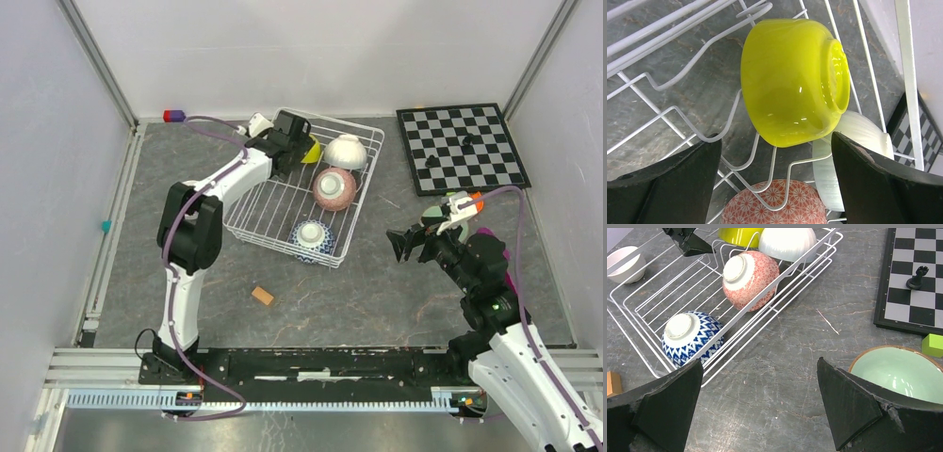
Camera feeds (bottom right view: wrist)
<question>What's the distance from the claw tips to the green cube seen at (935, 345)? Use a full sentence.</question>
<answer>The gap between the jaw tips and the green cube seen at (935, 345) is about 29.8 cm.</answer>
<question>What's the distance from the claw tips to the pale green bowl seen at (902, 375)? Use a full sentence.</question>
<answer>The gap between the jaw tips and the pale green bowl seen at (902, 375) is about 22.7 cm.</answer>
